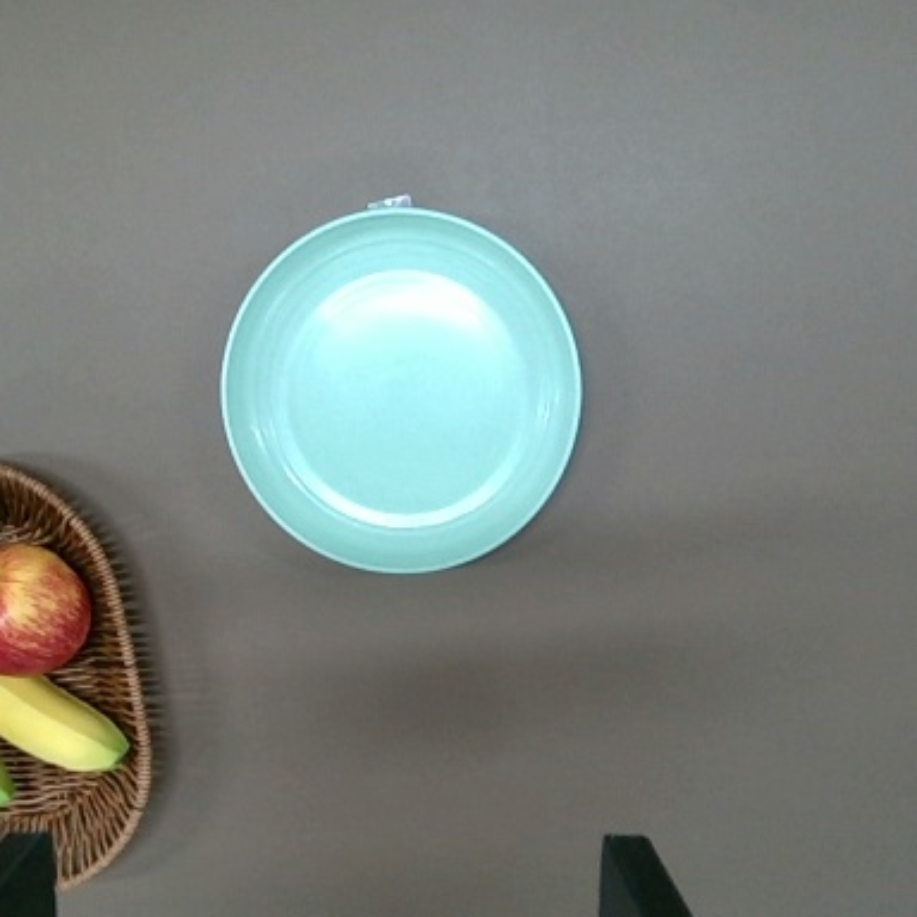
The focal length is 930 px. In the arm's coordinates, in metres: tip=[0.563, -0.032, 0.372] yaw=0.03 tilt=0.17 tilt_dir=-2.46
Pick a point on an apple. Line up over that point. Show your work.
Apple: pixel (17, 607)
Where the gripper would land: (459, 490)
Offset right in the picture: about -0.236 m
Offset up in the picture: about -0.054 m
Picture right, in the arm's axes = (cos(yaw), sin(yaw)) = (cos(0.03), sin(0.03)) = (1.000, 0.030)
Picture up, in the arm's axes = (-sin(yaw), cos(yaw)) = (-0.030, 1.000)
Move = offset right * picture right + offset up * picture up = -0.236 * (1.000, 0.030) + (-0.054) * (-0.030, 1.000) = (-0.234, -0.061) m
Goal = tip + move = (0.563, -0.032) + (-0.234, -0.061) = (0.329, -0.093) m
Length of the move = sqrt((-0.234)^2 + (-0.061)^2) = 0.242 m
Lined up to begin with (within 0.02 m)? 0.242 >= 0.02, so no
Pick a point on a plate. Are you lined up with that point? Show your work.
Plate: pixel (399, 361)
Where the gripper would land: (459, 490)
Offset right in the picture: about -0.034 m
Offset up in the picture: about 0.073 m
Picture right, in the arm's axes = (cos(yaw), sin(yaw)) = (cos(0.03), sin(0.03)) = (1.000, 0.030)
Picture up, in the arm's axes = (-sin(yaw), cos(yaw)) = (-0.030, 1.000)
Move = offset right * picture right + offset up * picture up = -0.034 * (1.000, 0.030) + 0.073 * (-0.030, 1.000) = (-0.036, 0.072) m
Goal = tip + move = (0.563, -0.032) + (-0.036, 0.072) = (0.527, 0.040) m
Length of the move = sqrt((-0.036)^2 + 0.072^2) = 0.080 m
Lined up (within 0.02 m)? 0.080 >= 0.02, so no
